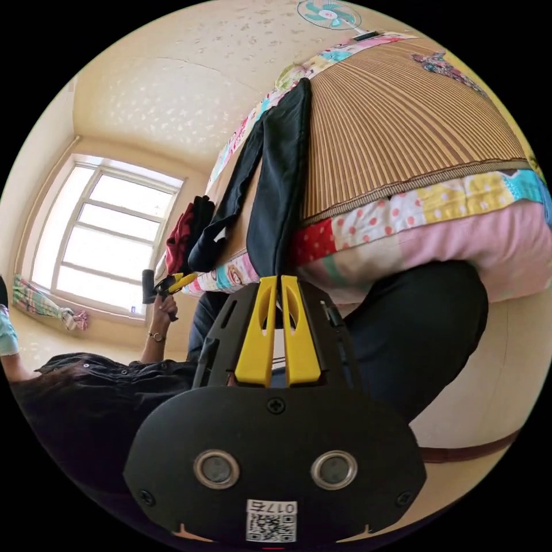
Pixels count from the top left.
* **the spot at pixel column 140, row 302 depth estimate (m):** 1.413
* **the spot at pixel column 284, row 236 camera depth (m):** 0.185
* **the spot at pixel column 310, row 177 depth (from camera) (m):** 0.207
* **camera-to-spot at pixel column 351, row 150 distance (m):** 0.155
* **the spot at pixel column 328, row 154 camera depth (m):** 0.183
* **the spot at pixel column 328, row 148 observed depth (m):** 0.186
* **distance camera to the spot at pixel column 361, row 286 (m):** 0.194
